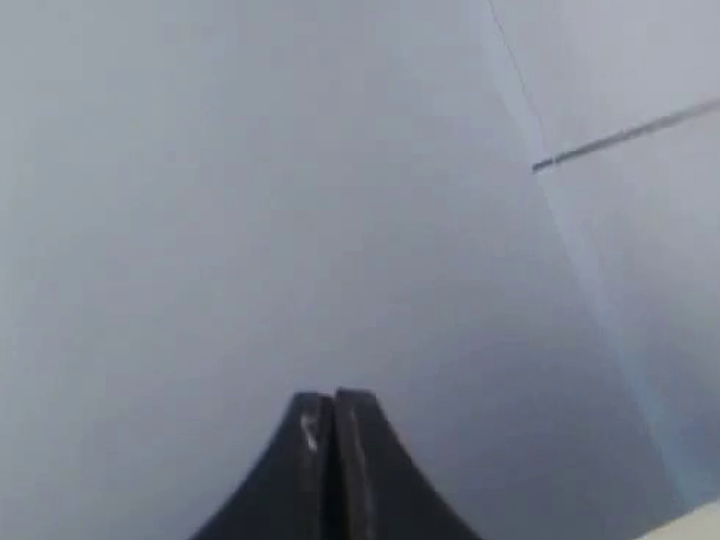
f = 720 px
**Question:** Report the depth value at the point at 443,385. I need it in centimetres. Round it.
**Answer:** About 68 centimetres.

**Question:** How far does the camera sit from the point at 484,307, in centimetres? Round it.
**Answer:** About 68 centimetres.

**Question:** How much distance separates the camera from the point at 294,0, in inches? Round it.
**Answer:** About 26 inches.

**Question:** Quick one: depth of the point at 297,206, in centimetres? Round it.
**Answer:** About 66 centimetres.

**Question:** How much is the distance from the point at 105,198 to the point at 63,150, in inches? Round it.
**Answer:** About 2 inches.

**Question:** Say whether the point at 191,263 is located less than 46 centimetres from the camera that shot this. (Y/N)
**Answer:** N.

